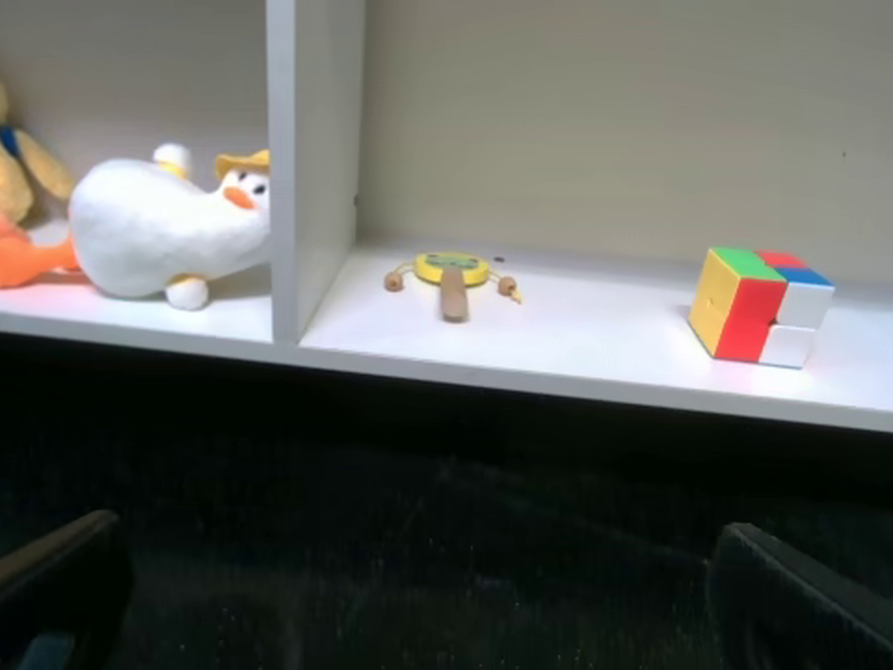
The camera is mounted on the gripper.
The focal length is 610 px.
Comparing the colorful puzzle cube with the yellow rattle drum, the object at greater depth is the yellow rattle drum.
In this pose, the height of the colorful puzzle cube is 0.050 m.
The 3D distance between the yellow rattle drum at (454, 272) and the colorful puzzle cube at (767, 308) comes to 0.182 m.
